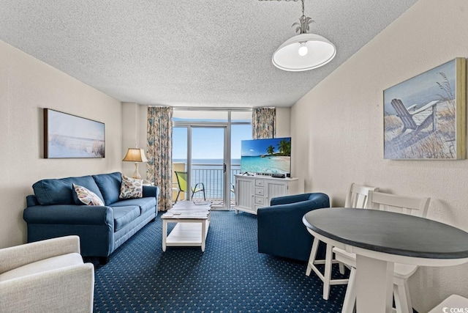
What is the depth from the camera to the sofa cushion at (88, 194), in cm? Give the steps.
Edge pixels: (72, 184), (104, 205)
Physical size parallel to the image plane ≈ 47.5 cm
Size in the image = √((104 − 72)² + (205 − 184)²) = 38 px
Focal length ≈ 230 px
Distance from the camera = focal length × physical size / size in the image = 230 × 47.5 / 38 = 287.5 cm
